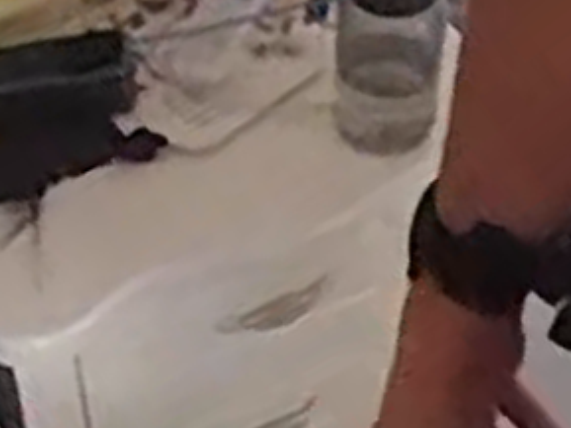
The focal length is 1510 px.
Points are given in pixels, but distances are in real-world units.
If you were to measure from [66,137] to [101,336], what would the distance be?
0.207m

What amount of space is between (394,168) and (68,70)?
29.9 centimetres

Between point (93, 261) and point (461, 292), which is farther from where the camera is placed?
point (93, 261)

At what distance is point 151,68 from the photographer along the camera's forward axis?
1281 mm

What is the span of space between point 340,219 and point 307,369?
244 mm

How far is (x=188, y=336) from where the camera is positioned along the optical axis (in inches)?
49.40

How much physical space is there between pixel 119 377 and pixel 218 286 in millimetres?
110

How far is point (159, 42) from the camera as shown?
130.1 centimetres

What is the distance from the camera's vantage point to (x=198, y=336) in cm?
126.4

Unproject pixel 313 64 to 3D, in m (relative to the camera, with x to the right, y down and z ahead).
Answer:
(0.024, -0.129, 1.308)

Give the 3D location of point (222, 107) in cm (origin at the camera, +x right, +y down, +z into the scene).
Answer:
(-5.3, -9.0, 127.1)

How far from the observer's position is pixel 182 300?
1.212m

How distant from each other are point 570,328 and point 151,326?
67.1 cm

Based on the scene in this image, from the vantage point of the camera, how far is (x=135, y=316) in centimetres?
118.9

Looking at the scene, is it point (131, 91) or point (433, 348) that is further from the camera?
point (131, 91)

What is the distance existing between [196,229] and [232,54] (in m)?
0.190

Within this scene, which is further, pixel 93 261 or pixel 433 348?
pixel 93 261

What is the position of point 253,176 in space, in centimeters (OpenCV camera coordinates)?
(-2.6, -3.0, 122.5)

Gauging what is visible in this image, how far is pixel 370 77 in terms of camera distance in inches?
48.31

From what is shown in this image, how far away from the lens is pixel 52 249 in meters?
1.165

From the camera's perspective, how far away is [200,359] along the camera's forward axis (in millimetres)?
1291
